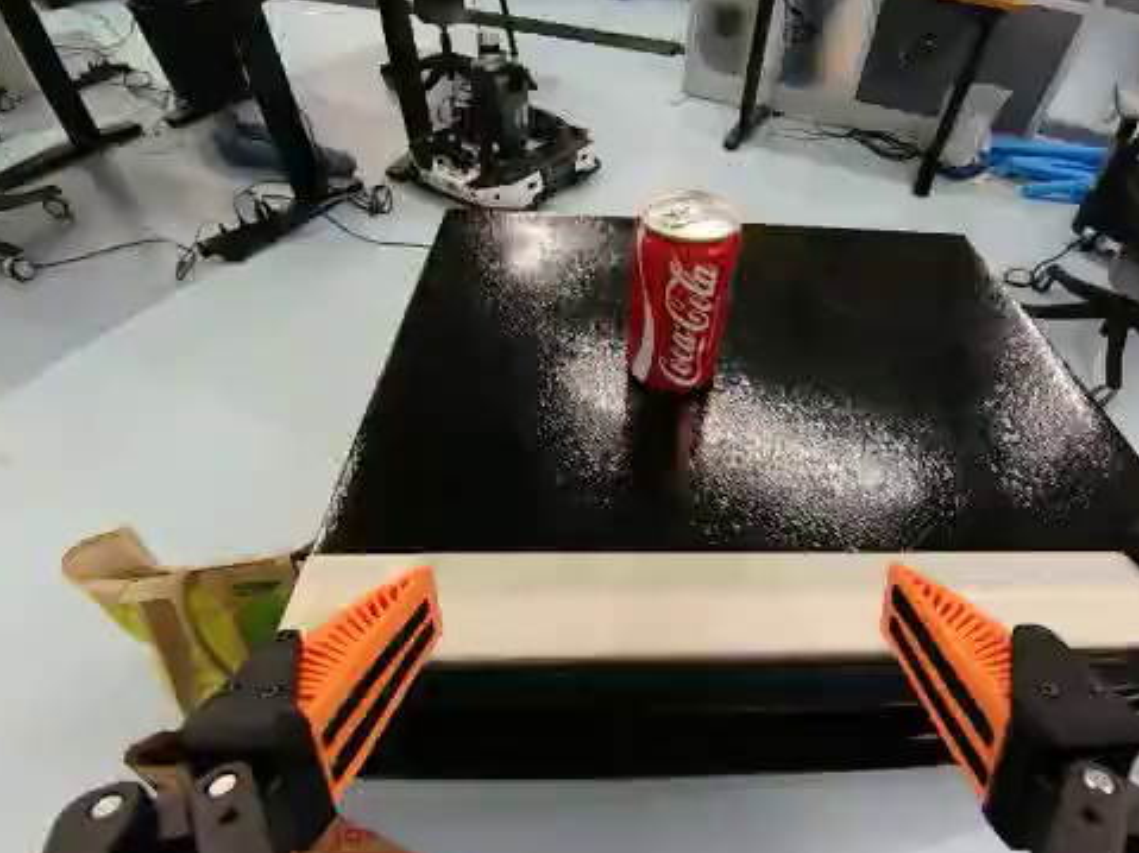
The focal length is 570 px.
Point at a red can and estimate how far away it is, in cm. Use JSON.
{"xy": [683, 264], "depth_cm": 28.8}
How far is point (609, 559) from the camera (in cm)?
27.1
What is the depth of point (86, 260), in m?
1.720
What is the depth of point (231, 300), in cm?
163.2
